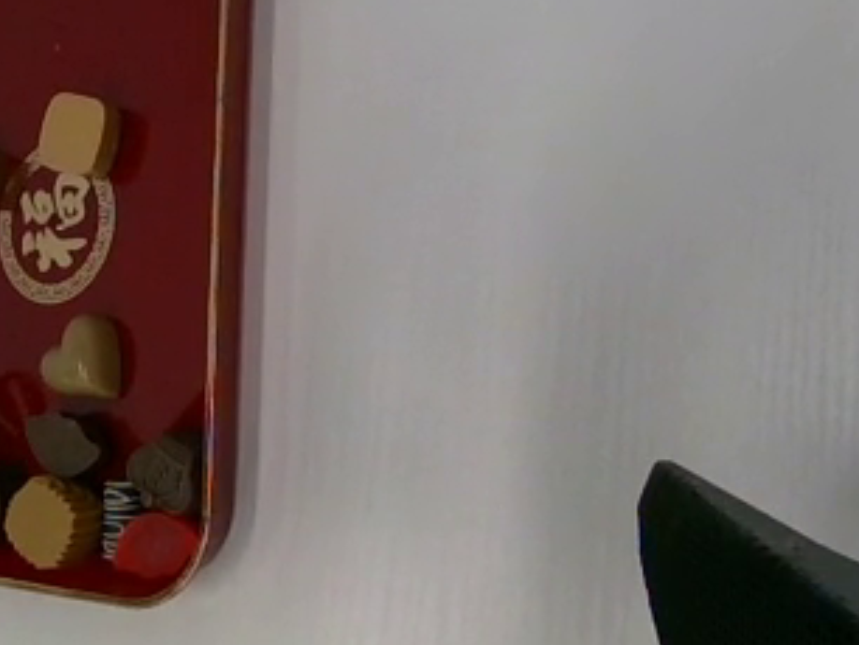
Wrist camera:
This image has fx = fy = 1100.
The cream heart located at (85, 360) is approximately 1.0 in in width.
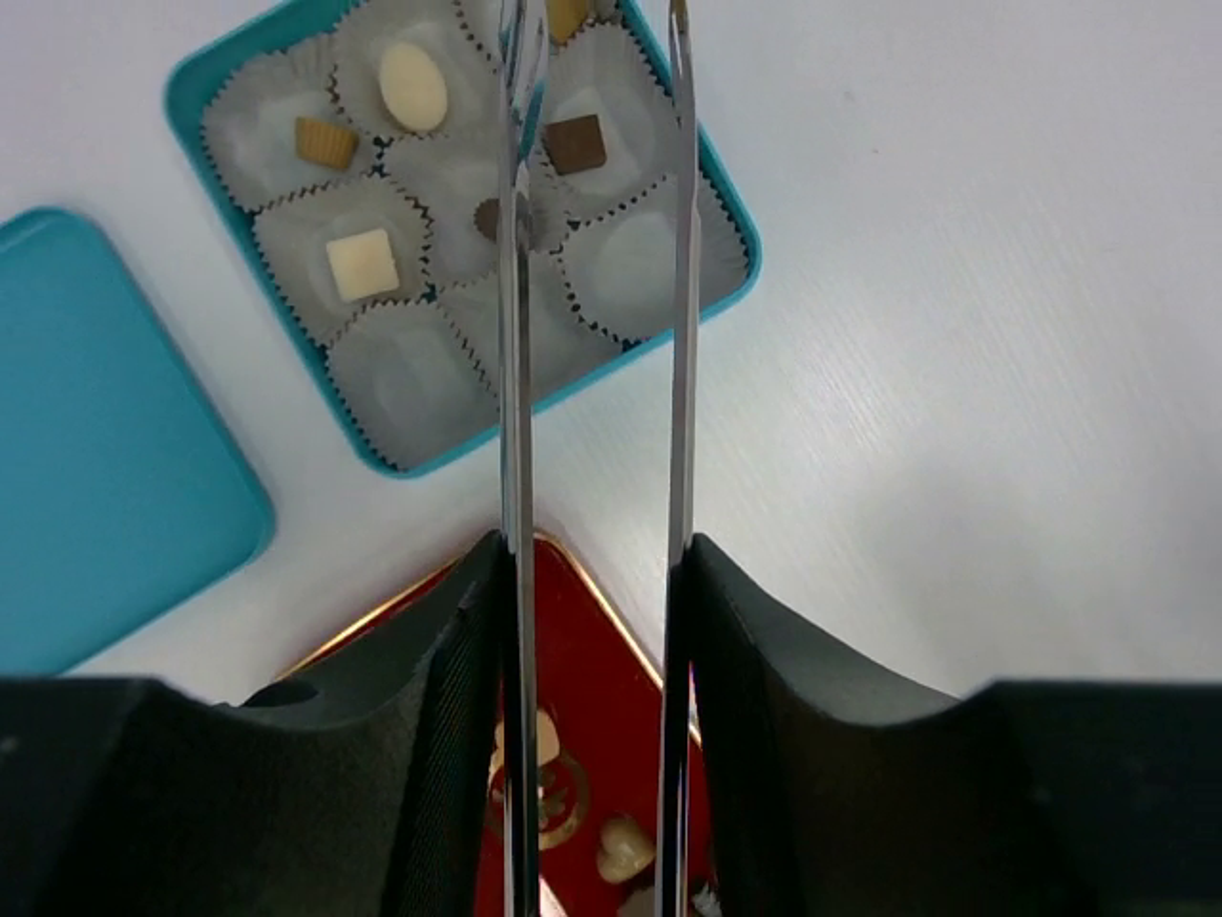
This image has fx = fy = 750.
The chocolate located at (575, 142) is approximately 1.0 in in width.
